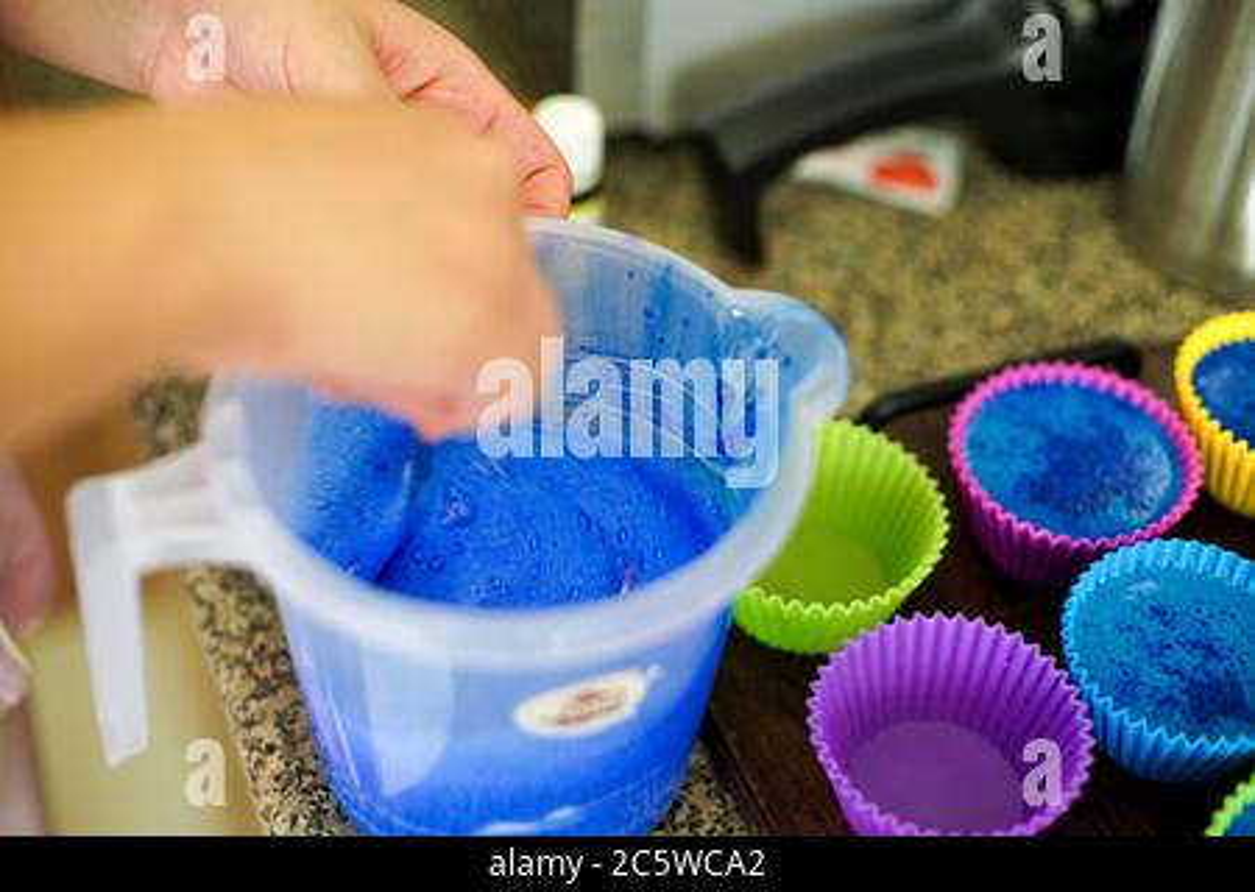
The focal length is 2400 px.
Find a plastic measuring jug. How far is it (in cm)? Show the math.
Position in the image: (444, 662)
Edges: (99, 706), (807, 478)
Apparent size = sqrt((807 - 99)^2 + (706 - 478)^2) = 744 px
Actual size ≈ 16.7 cm
Distance = focal length * actual size / apparent size = 2400 * 16.7 / 744 = 53.9 cm
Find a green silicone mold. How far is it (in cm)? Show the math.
Position in the image: (849, 544)
Edges: (782, 648), (907, 452)
Apparent size = sqrt((907 - 782)^2 + (648 - 452)^2) = 232 px
Actual size ≈ 6.3 cm
Distance = focal length * actual size / apparent size = 2400 * 6.3 / 232 = 65.2 cm
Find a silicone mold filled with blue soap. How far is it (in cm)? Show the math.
Position in the image: (1075, 461)
Edges: (969, 430), (1181, 489)
Apparent size = sqrt((1181 - 969)^2 + (489 - 430)^2) = 220 px
Actual size ≈ 6.1 cm
Distance = focal length * actual size / apparent size = 2400 * 6.1 / 220 = 66.5 cm
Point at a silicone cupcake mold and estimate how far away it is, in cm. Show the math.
Position in the image: (949, 731)
Edges: (810, 709), (1091, 754)
Apparent size = sqrt((1091 - 810)^2 + (754 - 709)^2) = 285 px
Actual size ≈ 7.2 cm
Distance = focal length * actual size / apparent size = 2400 * 7.2 / 285 = 60.6 cm
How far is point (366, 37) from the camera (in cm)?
62.5
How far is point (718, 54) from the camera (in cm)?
81.1
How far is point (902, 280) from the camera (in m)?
0.800
